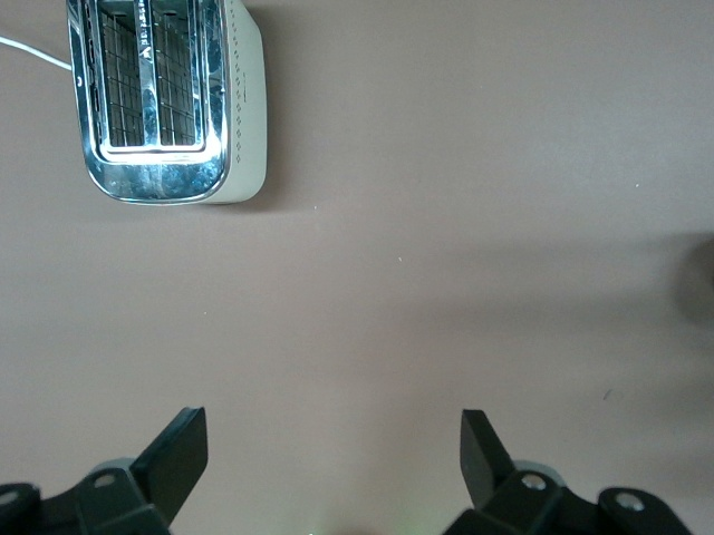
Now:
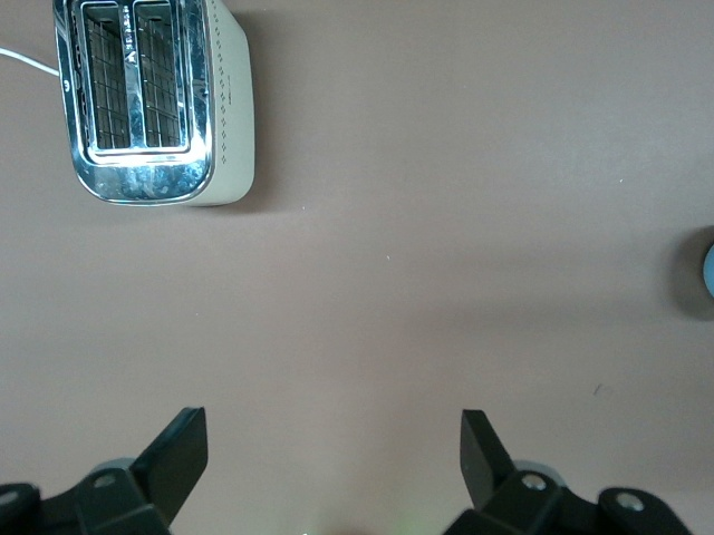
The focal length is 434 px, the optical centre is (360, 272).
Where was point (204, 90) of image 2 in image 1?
[221, 88]
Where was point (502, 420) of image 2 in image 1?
[511, 424]
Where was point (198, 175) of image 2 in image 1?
[212, 175]
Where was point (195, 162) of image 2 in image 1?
[210, 161]
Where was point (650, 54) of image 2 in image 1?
[671, 56]
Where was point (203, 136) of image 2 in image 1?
[219, 135]
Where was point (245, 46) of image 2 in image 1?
[260, 42]
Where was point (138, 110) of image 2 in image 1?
[153, 108]
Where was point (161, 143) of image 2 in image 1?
[174, 141]
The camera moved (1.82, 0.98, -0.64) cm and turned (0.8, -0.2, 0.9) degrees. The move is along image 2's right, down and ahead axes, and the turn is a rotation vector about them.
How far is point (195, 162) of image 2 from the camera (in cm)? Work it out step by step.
In image 1: (210, 161)
Lens distortion: small
With the camera's turn undone = (210, 161) rotated by (-0.8, 0.2, -0.9) degrees = (211, 170)
Disparity in x = 211 − 195 = 16 px
Pixels from centre = 211 − 360 = -149 px
Depth = (focal length × move right − pixels from centre × move ahead) ÷ disparity = (434 × 1.82 − (-149) × (-0.64)) ÷ 16 = (789.88 − 95.36) ÷ 16 = 694.52 ÷ 16 = 43.4 cm
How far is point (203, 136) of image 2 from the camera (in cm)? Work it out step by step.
In image 1: (219, 135)
Lens distortion: small
With the camera's turn undone = (219, 135) rotated by (-0.8, 0.2, -0.9) degrees = (219, 144)
Disparity in x = 219 − 203 = 16 px
Pixels from centre = 219 − 360 = -141 px
Depth = (focal length × move right − pixels from centre × move ahead) ÷ disparity = (434 × 1.82 − (-141) × (-0.64)) ÷ 16 = (789.88 − 90.24) ÷ 16 = 699.64 ÷ 16 = 43.7 cm
